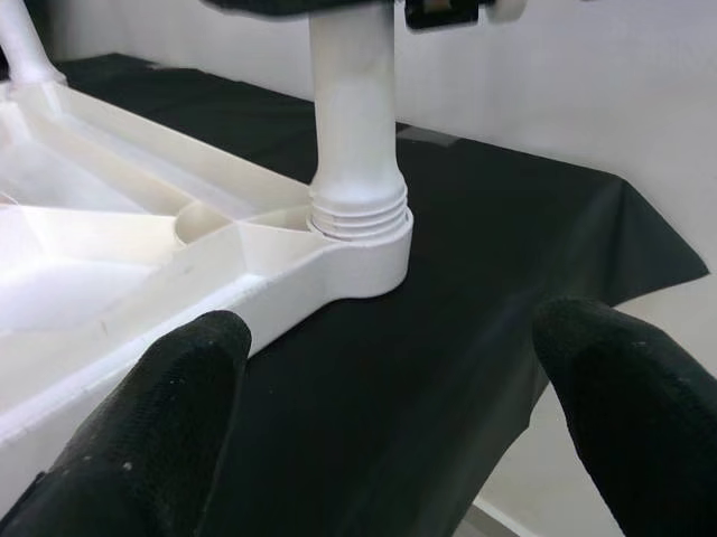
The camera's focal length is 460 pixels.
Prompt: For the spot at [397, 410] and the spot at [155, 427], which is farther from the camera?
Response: the spot at [397, 410]

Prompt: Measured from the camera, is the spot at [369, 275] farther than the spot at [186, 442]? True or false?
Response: True.

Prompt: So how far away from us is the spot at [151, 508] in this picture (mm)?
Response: About 56 millimeters.

